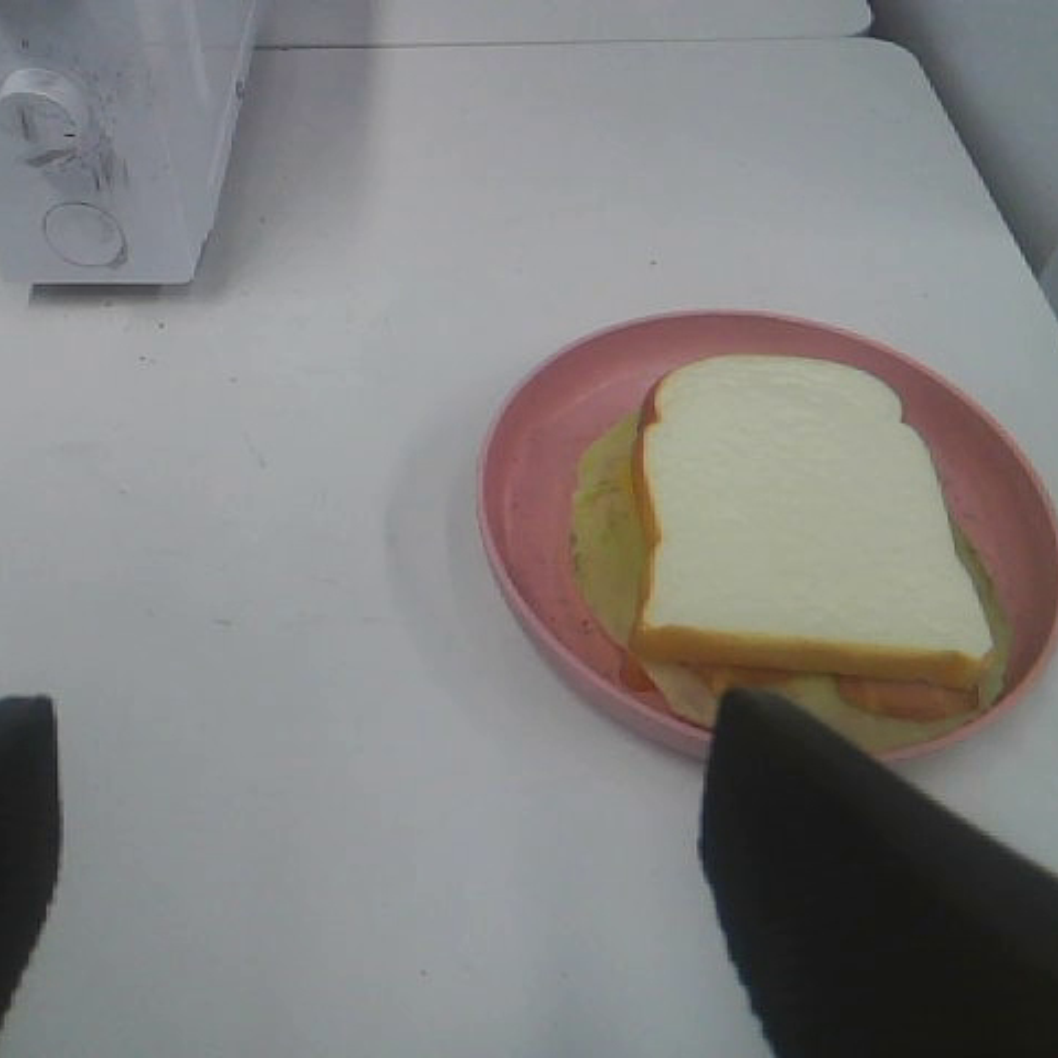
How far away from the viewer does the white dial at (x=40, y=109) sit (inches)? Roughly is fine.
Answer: 17
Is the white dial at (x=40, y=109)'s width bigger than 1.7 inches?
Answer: nope
